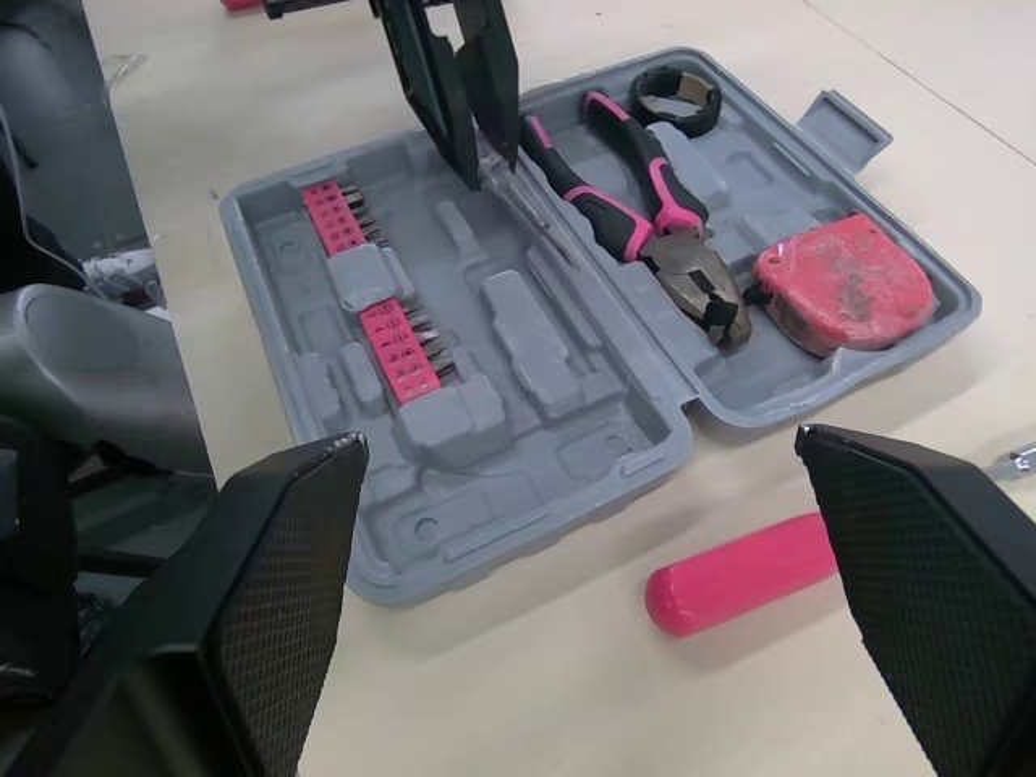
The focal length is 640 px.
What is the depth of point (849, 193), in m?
0.266
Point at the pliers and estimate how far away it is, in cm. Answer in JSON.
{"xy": [670, 246], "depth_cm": 25.3}
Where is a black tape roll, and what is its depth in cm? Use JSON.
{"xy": [664, 81], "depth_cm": 31.6}
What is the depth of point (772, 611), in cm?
19.0
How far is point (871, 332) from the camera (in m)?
0.222
